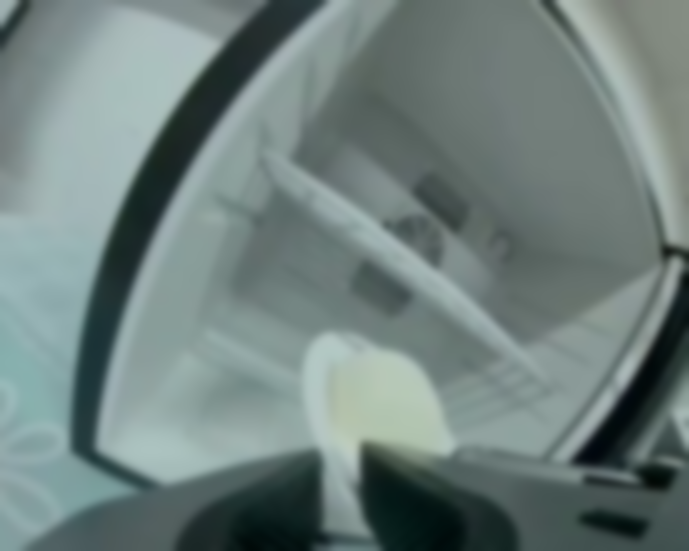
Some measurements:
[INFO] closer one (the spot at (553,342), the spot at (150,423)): the spot at (150,423)
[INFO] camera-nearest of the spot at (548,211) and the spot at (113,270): the spot at (113,270)
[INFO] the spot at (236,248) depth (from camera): 9.3 inches
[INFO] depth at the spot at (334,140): 11.6 inches
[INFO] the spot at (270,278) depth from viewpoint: 12.3 inches
